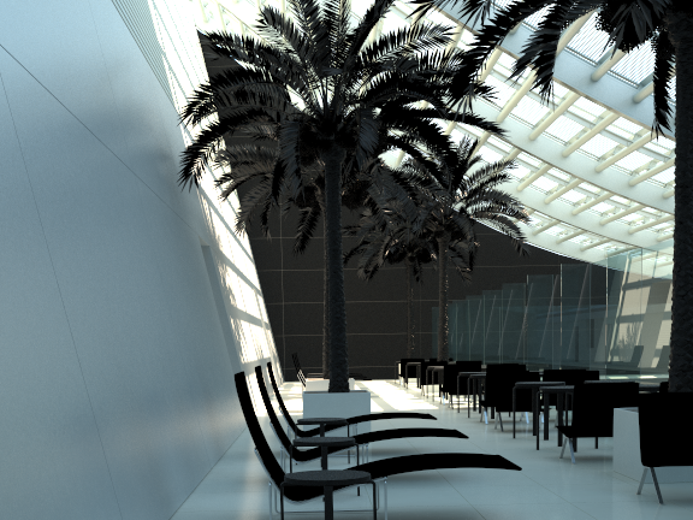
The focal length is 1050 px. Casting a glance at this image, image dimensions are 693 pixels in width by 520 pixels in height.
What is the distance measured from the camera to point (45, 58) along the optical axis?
27.0 feet

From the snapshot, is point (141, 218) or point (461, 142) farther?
point (461, 142)

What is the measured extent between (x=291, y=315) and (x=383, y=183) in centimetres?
1952

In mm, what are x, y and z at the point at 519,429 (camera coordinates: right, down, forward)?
(2671, 2580, 16060)

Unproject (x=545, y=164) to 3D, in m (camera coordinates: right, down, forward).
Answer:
(5.74, -2.67, 31.53)

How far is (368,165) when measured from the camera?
18.4 meters

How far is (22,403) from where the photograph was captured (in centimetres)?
500

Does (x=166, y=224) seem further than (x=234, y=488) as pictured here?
Yes

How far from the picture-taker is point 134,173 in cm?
1161

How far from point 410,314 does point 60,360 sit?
31.7 metres

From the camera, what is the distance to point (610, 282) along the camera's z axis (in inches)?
610

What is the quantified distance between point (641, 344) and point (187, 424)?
7.70 meters

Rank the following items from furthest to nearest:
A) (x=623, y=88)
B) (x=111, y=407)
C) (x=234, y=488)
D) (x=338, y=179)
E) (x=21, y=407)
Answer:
(x=623, y=88)
(x=338, y=179)
(x=234, y=488)
(x=111, y=407)
(x=21, y=407)

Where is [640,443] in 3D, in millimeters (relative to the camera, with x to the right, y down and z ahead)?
(2529, 1556, 8909)

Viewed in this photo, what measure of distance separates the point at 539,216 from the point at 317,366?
393 inches

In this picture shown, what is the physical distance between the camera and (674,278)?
10397 millimetres

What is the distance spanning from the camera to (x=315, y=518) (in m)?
7.97

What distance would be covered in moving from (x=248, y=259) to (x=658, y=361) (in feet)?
73.3

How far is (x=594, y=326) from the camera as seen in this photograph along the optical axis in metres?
18.0

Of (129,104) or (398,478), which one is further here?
(129,104)

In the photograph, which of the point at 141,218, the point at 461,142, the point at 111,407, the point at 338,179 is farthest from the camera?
the point at 461,142

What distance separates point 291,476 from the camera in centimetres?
658

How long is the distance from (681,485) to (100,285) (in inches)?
215
